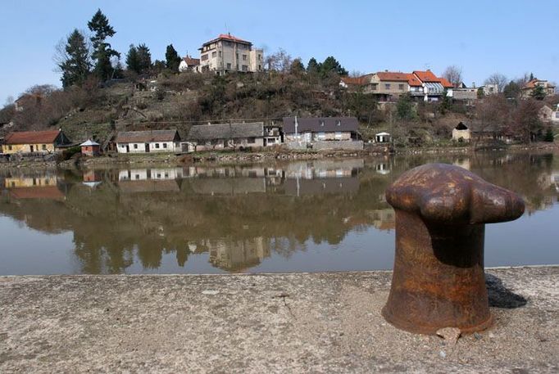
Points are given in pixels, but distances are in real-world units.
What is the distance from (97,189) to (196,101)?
2069 inches

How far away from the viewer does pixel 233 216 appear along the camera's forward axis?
54.5 ft

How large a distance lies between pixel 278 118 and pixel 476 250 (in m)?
72.6

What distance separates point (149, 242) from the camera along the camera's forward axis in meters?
12.7

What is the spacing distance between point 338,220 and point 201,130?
54.0 meters

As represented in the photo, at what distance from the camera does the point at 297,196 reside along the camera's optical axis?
71.7 ft

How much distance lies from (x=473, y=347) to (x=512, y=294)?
6.26ft

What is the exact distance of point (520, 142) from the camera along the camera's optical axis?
69.9 meters

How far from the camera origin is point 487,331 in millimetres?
4508

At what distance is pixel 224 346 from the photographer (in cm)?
445

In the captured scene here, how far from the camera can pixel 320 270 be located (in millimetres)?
9406

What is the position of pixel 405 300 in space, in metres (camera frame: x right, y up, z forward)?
(1.35, -1.22, 4.67)

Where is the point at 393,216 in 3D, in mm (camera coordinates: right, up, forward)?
(4053, -1053, 15602)

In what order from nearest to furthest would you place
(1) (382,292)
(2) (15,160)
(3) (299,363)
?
(3) (299,363)
(1) (382,292)
(2) (15,160)

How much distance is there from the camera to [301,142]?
64438mm

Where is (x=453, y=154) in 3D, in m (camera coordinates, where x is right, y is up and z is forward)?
(23.58, 4.44, 59.16)

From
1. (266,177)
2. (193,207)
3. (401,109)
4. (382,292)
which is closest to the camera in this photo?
(382,292)

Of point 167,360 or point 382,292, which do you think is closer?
point 167,360

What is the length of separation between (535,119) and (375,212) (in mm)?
63960

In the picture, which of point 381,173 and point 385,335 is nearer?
point 385,335

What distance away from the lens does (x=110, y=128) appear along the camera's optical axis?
7406 cm

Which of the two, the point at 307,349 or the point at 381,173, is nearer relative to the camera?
the point at 307,349

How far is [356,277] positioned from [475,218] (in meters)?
2.74
